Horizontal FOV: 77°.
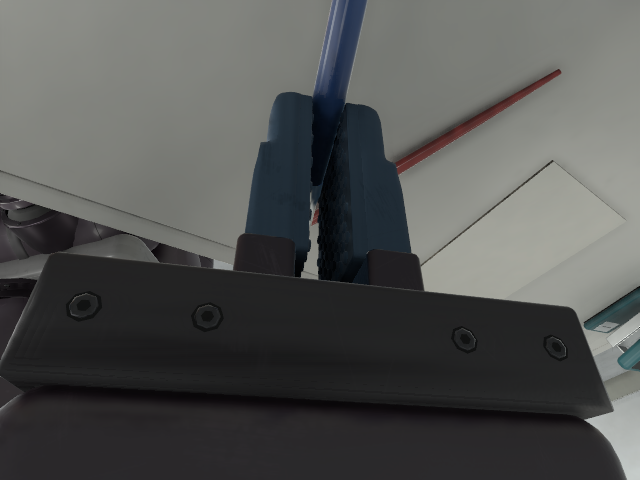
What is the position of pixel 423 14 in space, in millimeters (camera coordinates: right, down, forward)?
(48, -104, 186)

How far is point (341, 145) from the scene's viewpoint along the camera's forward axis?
11.2cm

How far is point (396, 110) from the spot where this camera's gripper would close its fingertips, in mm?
110

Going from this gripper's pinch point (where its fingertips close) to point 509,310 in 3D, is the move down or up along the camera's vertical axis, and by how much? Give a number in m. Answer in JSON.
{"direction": "down", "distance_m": 0.042}

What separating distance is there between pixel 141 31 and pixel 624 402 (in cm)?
346.0

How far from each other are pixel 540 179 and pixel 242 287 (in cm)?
25.9

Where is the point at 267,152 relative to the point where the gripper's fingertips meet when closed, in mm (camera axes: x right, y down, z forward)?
(-11, 9, -33)

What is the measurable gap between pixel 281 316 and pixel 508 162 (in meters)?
0.236

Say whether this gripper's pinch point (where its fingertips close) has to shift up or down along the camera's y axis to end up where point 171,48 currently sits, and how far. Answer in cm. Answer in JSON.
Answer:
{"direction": "up", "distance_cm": 5.9}

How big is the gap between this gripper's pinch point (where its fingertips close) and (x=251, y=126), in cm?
10.2

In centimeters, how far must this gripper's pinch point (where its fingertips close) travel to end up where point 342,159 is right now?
2.6

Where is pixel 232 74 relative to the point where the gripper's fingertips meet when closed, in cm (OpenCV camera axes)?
(-4.1, -5.1, 6.8)

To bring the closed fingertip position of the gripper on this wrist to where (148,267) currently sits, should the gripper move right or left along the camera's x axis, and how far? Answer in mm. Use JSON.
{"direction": "left", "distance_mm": 26}

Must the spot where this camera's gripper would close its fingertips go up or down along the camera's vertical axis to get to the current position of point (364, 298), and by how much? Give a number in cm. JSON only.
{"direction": "down", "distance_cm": 3.9}

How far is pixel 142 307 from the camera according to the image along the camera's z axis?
61 millimetres

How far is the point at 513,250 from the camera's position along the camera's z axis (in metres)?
0.317

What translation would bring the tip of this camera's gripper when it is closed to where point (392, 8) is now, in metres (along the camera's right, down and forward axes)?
(0.034, -0.076, 0.054)

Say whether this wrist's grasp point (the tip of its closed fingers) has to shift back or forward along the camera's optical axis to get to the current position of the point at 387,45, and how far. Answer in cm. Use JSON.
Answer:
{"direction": "forward", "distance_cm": 6.6}

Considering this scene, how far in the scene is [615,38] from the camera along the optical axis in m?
0.204

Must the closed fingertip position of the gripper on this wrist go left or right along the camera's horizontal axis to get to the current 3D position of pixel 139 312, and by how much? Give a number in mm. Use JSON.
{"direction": "left", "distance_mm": 26}
